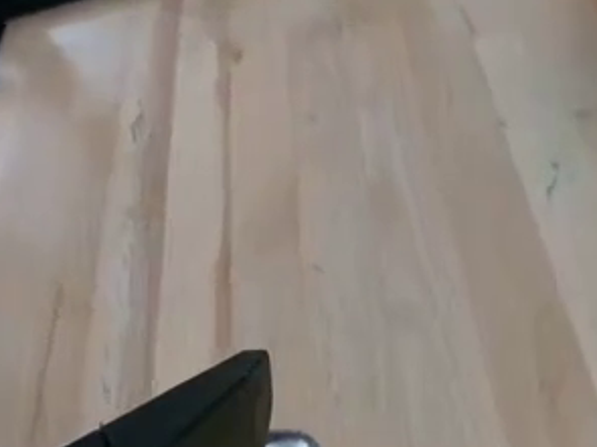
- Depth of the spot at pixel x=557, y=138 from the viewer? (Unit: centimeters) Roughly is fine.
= 40
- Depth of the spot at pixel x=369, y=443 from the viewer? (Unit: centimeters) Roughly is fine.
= 32
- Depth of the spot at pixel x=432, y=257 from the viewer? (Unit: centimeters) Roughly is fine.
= 37
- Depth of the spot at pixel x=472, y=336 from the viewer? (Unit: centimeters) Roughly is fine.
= 33
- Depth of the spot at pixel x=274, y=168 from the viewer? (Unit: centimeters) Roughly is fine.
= 46
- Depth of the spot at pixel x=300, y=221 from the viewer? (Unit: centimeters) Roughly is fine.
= 42
